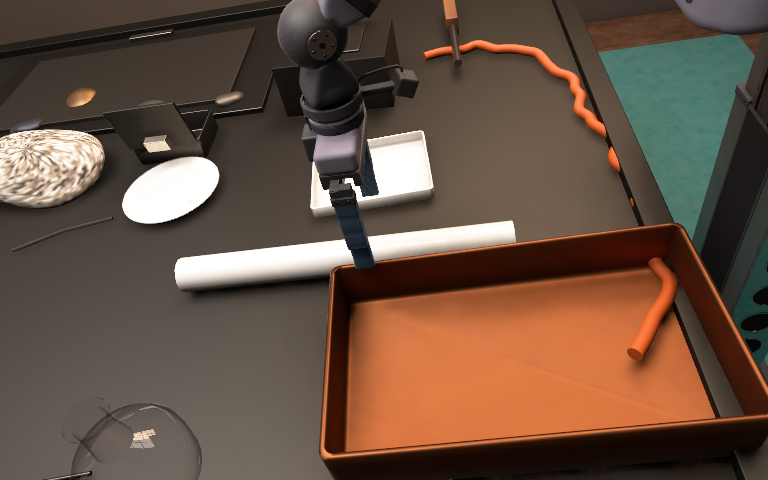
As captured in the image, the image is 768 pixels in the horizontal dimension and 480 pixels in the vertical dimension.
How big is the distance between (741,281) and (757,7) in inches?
23.36

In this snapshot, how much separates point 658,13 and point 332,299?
257.4 cm

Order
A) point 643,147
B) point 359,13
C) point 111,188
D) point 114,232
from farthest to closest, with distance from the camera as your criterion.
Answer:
point 643,147 > point 111,188 > point 114,232 > point 359,13

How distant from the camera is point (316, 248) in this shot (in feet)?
2.695

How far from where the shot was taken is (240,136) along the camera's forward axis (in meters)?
1.152

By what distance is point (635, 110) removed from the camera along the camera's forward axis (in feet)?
7.114

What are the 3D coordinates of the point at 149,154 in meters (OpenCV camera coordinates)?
(-0.455, -0.166, 1.120)

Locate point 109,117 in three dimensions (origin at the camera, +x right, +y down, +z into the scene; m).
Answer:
(-0.491, -0.219, 1.033)

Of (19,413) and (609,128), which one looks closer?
(19,413)

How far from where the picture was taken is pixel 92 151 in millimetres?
1106

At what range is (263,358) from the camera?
2.525ft

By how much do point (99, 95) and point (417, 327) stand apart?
1012mm

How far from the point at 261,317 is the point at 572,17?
89.6 cm

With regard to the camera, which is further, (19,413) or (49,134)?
(49,134)

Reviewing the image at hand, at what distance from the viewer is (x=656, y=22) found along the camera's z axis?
101.64 inches

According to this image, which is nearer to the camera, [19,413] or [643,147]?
[19,413]

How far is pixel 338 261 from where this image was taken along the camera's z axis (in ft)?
2.662

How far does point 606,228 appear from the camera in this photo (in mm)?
821

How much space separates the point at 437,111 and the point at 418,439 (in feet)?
2.128

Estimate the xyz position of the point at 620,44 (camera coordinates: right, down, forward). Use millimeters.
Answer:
(1028, -850, 2510)

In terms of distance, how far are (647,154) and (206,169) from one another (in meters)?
1.552

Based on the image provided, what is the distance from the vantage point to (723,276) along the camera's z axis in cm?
110.8

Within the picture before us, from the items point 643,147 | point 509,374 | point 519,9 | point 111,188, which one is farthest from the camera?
point 643,147
